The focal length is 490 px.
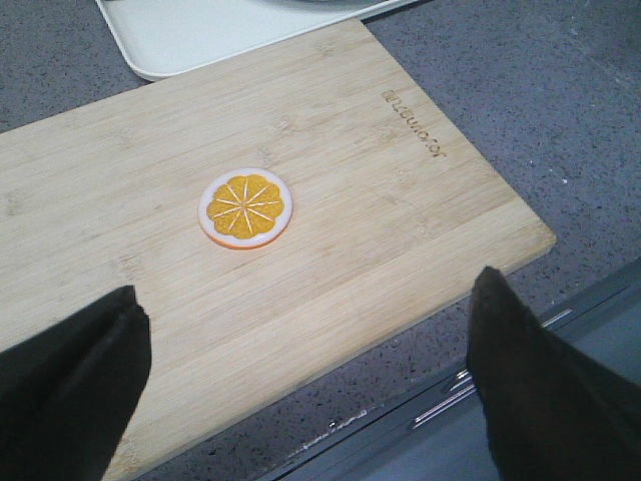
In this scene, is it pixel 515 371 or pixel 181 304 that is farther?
pixel 181 304

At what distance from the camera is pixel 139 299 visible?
0.898 ft

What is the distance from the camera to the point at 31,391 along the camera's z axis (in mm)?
68

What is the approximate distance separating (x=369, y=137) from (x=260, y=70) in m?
0.104

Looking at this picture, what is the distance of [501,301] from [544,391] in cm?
2.0

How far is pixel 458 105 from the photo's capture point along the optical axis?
14.58 inches

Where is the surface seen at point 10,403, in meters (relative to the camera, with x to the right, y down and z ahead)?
(-0.040, 0.024, 0.064)

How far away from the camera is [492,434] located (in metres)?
0.094

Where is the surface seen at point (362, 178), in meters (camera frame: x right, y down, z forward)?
(0.027, -0.026, 0.325)

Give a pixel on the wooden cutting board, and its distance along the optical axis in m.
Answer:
(331, 180), 0.324 m

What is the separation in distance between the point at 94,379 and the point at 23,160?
293 mm

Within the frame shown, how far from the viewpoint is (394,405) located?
262 millimetres

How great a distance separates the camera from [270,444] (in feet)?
0.805

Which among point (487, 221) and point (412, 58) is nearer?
point (487, 221)

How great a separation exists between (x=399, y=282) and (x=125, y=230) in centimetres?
16.6

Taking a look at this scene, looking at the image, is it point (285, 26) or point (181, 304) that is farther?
point (285, 26)

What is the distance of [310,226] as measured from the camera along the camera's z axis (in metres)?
0.304

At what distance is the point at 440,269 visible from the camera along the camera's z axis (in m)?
0.290
